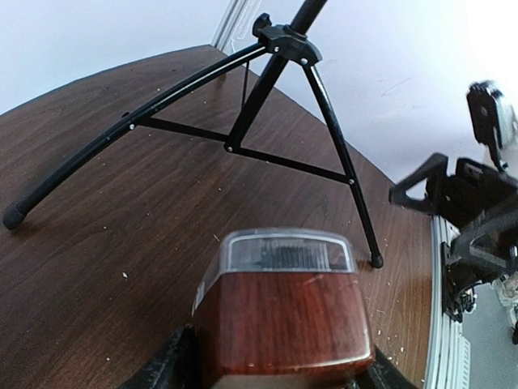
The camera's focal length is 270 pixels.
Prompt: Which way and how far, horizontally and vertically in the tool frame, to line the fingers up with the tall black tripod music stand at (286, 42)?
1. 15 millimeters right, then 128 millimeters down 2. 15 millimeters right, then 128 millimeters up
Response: 2. 15 millimeters right, then 128 millimeters up

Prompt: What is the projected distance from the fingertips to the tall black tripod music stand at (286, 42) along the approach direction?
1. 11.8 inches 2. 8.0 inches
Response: 2. 8.0 inches

